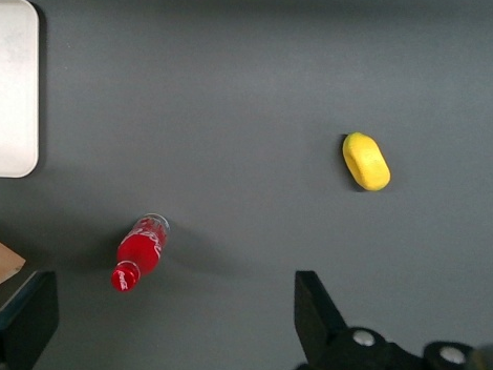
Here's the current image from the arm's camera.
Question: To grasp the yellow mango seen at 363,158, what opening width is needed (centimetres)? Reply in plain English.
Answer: 4.7 centimetres or so.

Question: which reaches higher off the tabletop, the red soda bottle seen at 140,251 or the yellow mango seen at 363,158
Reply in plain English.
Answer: It's the red soda bottle.

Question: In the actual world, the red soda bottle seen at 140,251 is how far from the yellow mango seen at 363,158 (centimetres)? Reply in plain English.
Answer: Looks like 31.8 centimetres.

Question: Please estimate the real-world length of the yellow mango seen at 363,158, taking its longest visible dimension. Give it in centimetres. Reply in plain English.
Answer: Maybe 8.6 centimetres.

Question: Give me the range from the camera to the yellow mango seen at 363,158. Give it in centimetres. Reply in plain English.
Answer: I'd say 54.4 centimetres.

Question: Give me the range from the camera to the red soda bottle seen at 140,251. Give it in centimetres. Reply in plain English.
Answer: It's 48.3 centimetres away.

